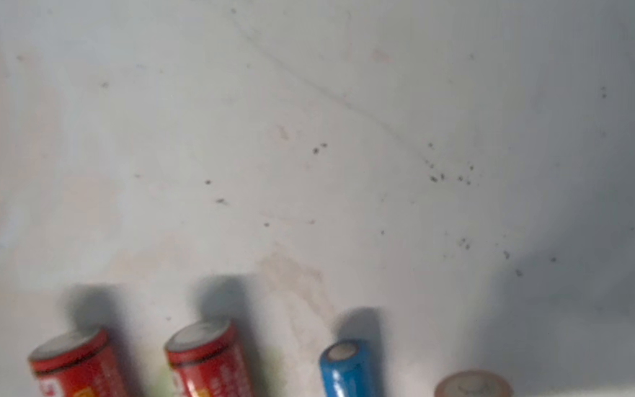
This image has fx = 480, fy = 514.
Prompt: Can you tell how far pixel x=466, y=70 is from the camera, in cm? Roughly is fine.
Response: Roughly 9cm from the viewpoint.

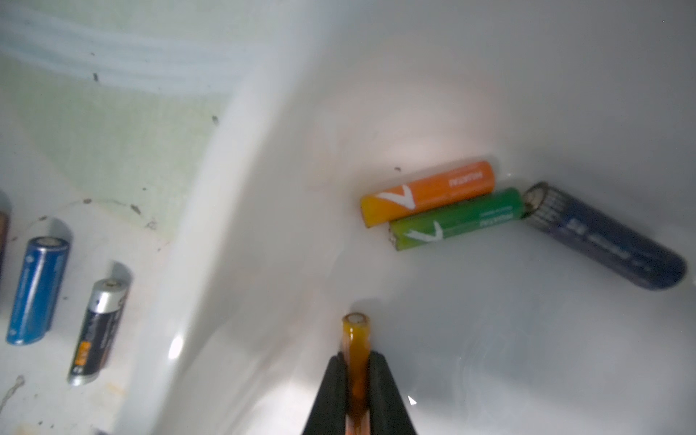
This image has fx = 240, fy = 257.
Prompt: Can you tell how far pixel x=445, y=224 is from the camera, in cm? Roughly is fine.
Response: Roughly 9cm from the viewpoint.

